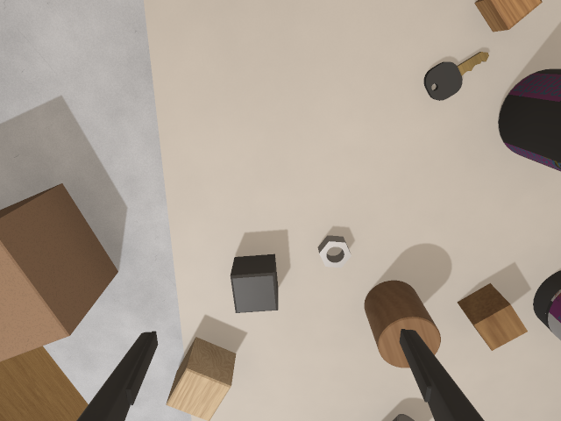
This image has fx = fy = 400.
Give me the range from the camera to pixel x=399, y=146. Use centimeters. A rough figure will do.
25

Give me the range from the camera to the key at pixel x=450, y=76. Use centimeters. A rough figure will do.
24

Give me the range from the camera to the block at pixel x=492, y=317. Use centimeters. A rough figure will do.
27

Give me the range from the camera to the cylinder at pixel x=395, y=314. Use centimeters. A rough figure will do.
25

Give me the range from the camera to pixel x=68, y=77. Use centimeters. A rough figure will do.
24

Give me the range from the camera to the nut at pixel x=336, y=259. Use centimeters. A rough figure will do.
28

